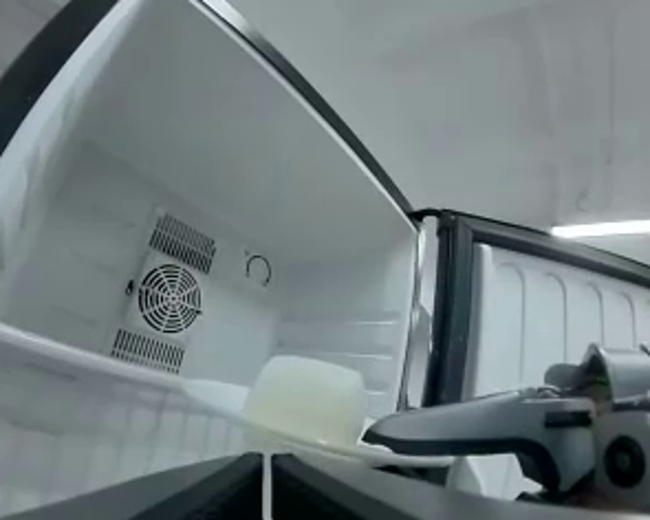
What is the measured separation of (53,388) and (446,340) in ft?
1.31

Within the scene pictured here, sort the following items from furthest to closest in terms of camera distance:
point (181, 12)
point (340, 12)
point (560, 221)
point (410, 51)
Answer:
point (560, 221) → point (410, 51) → point (340, 12) → point (181, 12)

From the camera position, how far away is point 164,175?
355mm

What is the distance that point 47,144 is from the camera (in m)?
0.13

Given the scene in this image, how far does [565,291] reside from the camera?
0.38 m

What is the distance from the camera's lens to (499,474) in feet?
0.96

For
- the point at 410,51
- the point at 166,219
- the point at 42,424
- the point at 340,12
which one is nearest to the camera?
the point at 42,424

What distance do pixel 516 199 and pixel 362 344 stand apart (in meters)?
4.12

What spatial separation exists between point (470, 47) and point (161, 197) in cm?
299.5

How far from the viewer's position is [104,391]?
279 mm

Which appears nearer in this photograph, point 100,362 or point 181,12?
point 100,362

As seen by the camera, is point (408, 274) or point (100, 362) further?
point (408, 274)

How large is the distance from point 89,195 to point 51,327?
14.5 centimetres

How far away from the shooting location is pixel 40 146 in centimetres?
12.4

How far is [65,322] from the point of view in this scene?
0.26 meters

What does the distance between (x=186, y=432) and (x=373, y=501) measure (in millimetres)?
364

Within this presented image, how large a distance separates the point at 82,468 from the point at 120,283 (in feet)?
0.67

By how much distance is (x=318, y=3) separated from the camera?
7.118 feet

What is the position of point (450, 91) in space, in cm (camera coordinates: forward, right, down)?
(283.1, 113.4, -148.1)

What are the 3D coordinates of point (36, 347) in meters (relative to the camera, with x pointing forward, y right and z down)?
(0.121, -0.140, 0.041)

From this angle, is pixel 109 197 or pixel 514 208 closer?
pixel 109 197

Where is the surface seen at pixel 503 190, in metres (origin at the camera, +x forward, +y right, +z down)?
(3.714, 2.035, -0.802)

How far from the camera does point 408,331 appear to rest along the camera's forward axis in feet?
1.21
